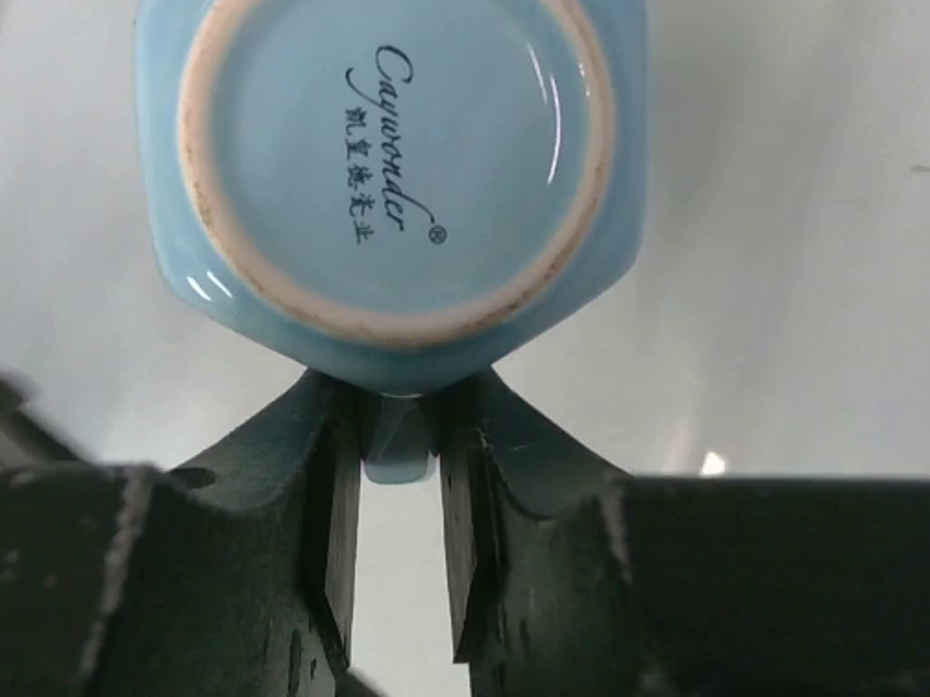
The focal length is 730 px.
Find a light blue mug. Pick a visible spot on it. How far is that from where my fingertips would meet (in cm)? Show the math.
Where the fingertips would meet: pixel (401, 339), depth: about 14.9 cm
Light blue mug: pixel (392, 91), depth: about 8.0 cm
Ahead = object depth - fingertip depth = 8.0 - 14.9 = -6.9 cm
Right of the fingertips: about 0.0 cm
Down from the fingertips: about -3.5 cm
Total distance = sqrt(ahead^2 + right^2 + down^2) = sqrt((-6.9)^2 + 0.0^2 + (-3.5)^2) = 7.7 cm
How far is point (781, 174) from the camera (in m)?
0.316
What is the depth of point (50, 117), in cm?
56.9
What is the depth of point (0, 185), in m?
0.595
